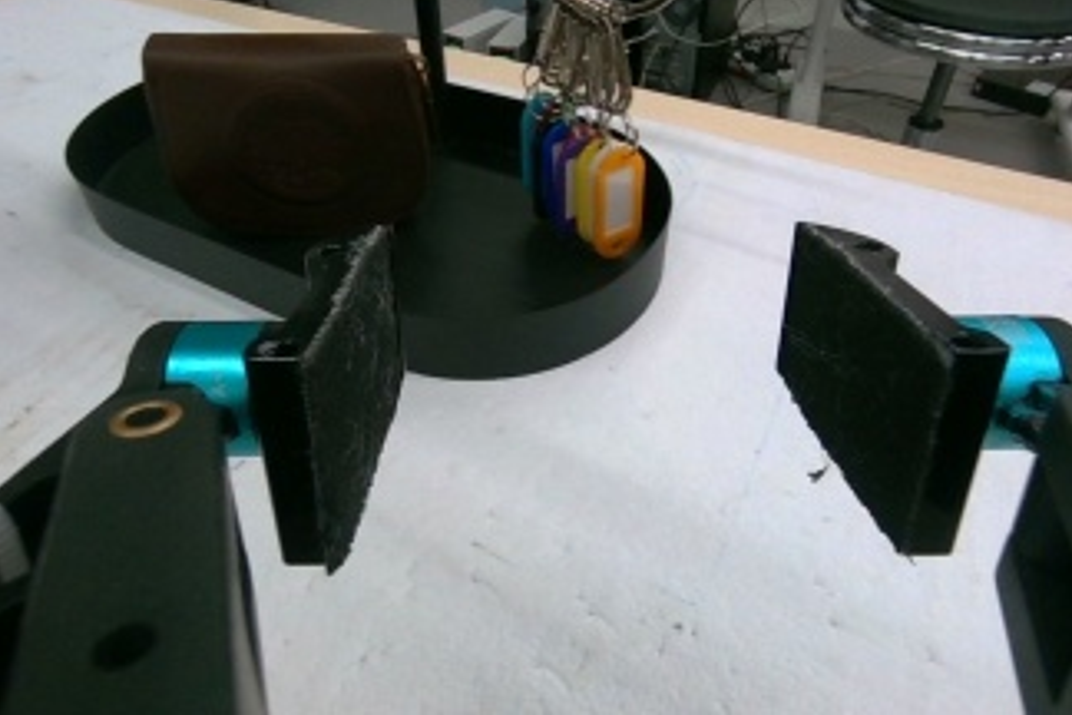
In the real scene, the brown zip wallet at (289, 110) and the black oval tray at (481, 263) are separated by 9.6 centimetres, point to point.
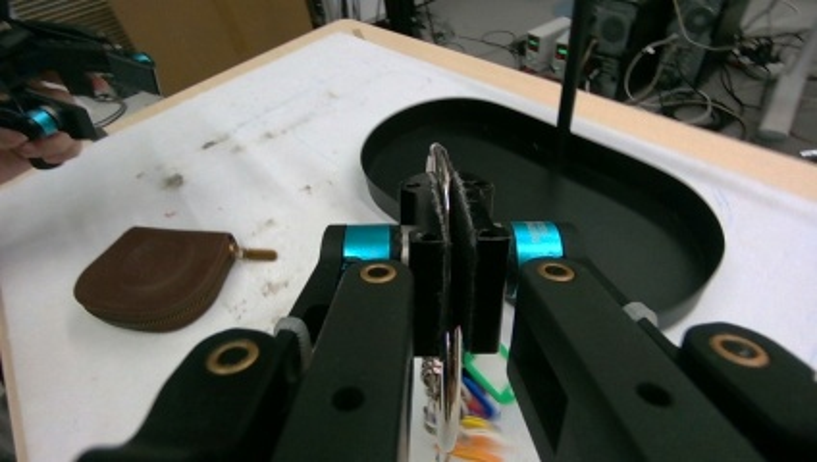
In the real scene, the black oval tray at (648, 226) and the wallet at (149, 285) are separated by 37.3 centimetres, point to point.
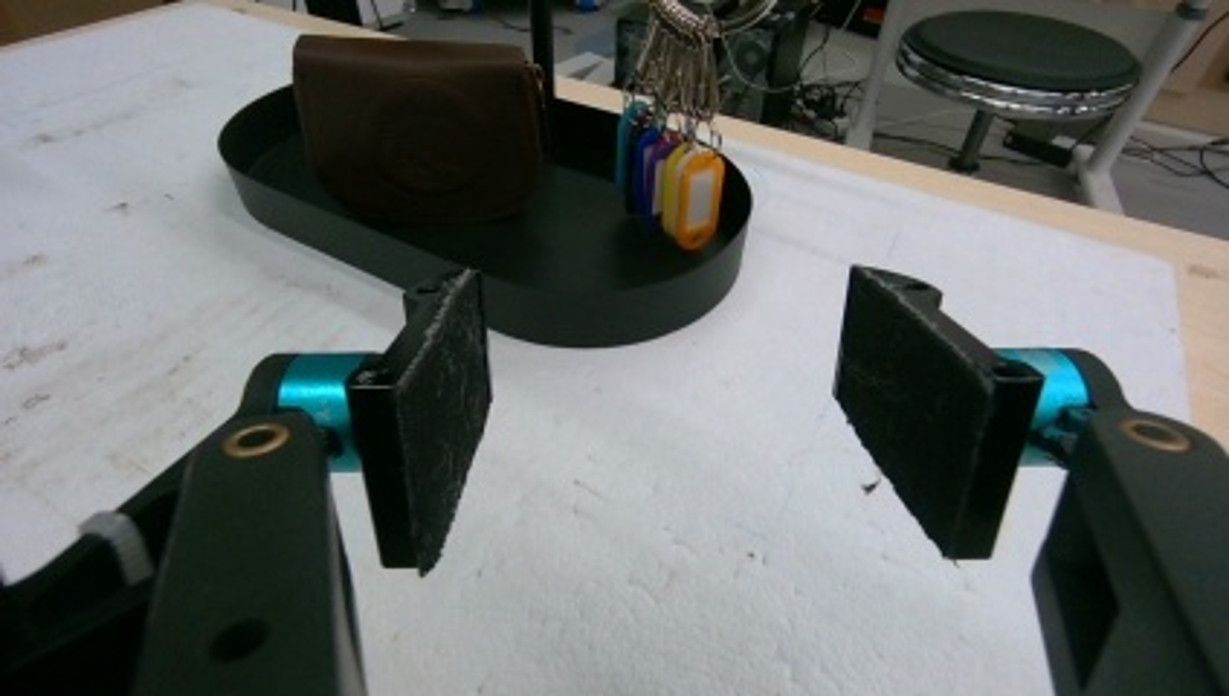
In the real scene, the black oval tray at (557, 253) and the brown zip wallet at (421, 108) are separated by 8.8 centimetres, point to point.
